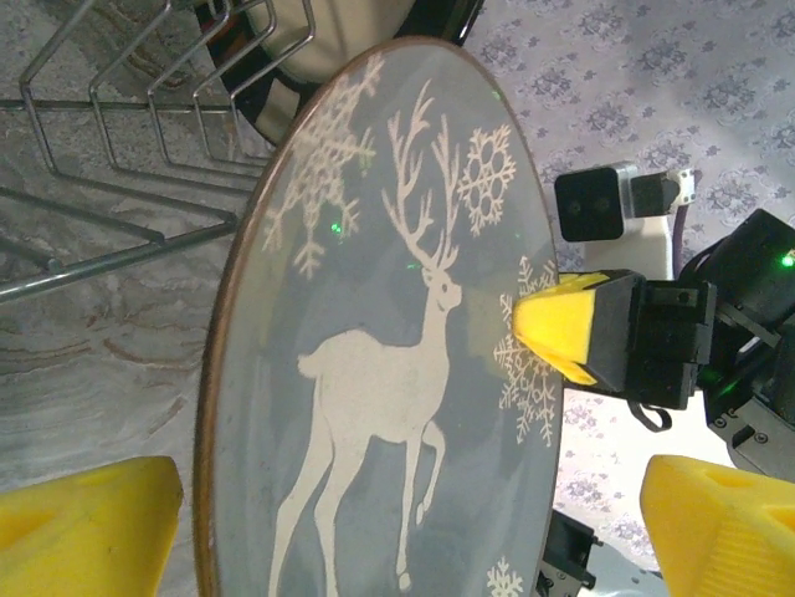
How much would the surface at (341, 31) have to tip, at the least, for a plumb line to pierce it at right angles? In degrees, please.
83 deg.

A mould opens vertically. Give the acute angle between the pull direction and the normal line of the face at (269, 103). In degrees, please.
84 deg.

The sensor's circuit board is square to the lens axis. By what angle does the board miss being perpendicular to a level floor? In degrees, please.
31 deg.

